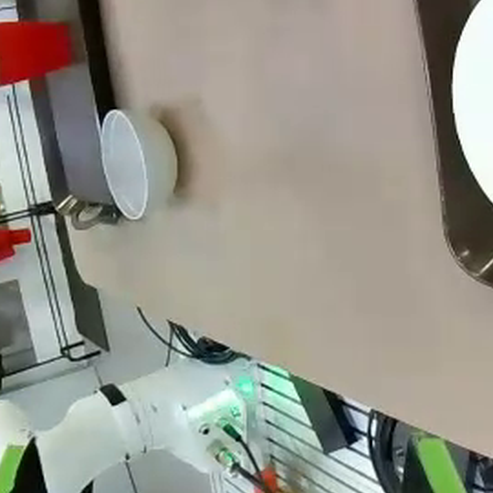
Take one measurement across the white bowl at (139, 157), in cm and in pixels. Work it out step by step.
Real span ≈ 10.9 cm
Edge pixels: (138, 112), (138, 218)
Span in pixels = 218 - 112 = 106 px
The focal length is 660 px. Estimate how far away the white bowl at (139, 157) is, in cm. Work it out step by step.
Depth = focal length · real span / span in pixels = 660 · 10.9 / 106 = 67.9 cm
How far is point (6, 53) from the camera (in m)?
0.74
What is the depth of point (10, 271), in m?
4.69
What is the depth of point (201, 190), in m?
0.62
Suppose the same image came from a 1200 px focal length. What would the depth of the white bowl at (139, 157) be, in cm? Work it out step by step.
Depth = focal length · real span / span in pixels = 1200 · 10.9 / 106 = 123.4 cm
